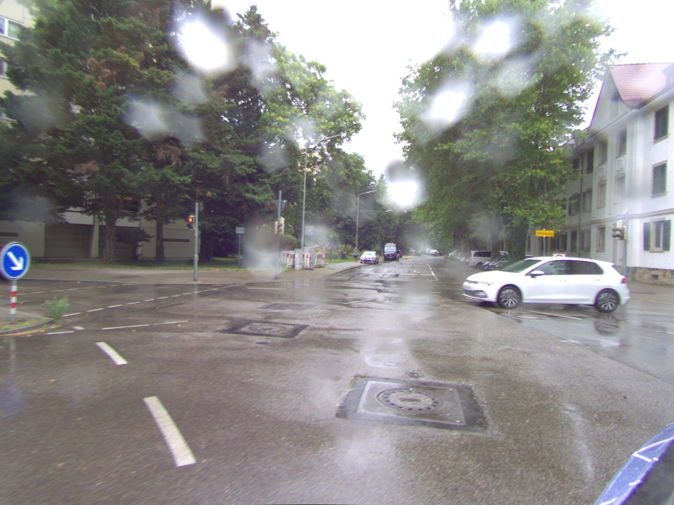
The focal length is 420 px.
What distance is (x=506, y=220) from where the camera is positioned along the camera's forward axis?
103 ft

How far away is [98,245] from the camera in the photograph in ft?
112

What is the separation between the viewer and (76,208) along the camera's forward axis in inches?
1234

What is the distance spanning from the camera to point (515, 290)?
38.4 feet

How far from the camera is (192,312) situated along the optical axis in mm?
9362

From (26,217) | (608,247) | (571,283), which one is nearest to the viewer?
(571,283)

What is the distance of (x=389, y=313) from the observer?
32.0 ft

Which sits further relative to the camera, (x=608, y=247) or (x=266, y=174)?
(x=608, y=247)

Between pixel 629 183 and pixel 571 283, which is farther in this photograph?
pixel 629 183

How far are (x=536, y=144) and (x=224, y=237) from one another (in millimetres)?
28891

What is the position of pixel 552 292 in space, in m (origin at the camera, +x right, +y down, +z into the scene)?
(5.81, 1.04, 11.74)

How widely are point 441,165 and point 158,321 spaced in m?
35.4

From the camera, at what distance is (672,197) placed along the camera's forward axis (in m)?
23.0

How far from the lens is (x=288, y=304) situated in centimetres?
1107

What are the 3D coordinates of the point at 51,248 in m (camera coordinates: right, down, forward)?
(-22.43, -0.31, 31.50)

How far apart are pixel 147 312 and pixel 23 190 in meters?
19.5

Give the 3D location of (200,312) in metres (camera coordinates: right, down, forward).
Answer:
(-3.17, 1.35, 9.51)

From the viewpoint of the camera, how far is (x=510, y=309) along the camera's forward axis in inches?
444

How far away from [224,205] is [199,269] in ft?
16.7

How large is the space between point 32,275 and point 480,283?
731 inches

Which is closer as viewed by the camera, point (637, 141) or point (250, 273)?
point (250, 273)

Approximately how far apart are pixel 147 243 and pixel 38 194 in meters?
12.0

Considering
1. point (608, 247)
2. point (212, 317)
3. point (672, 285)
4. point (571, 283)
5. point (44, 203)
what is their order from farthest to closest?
point (608, 247) → point (44, 203) → point (672, 285) → point (571, 283) → point (212, 317)
